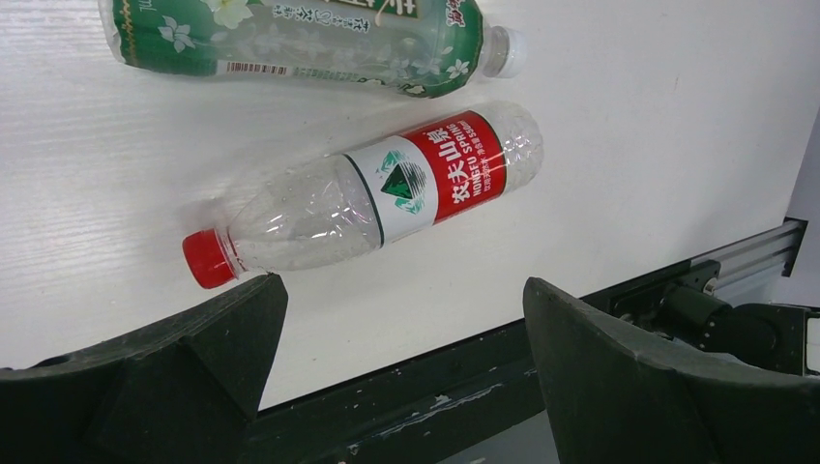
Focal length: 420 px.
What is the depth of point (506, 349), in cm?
42.0
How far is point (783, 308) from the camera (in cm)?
41.1
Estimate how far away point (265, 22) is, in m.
0.181
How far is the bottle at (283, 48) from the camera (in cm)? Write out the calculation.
Physical size ≈ 21.8 cm
Edges: (111, 48), (526, 48)
Apparent size = 526 − 111 = 415 px
Distance from the camera = focal length × physical size ÷ apparent size = 420 × 21.8 ÷ 415 = 22.1 cm
